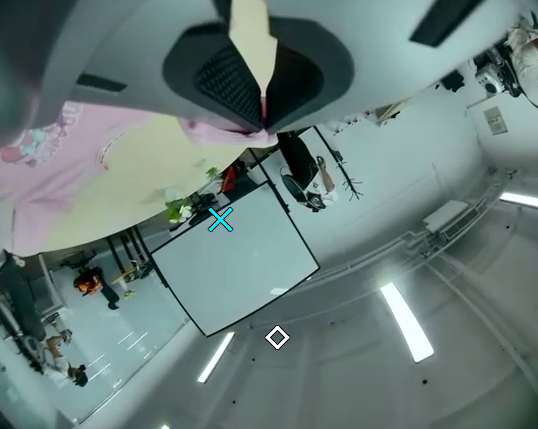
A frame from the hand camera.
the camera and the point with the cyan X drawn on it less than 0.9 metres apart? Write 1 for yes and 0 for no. 0
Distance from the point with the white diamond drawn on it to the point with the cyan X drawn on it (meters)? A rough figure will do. roughly 3.5 metres
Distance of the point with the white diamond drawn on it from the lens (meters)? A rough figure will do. roughly 3.1 metres
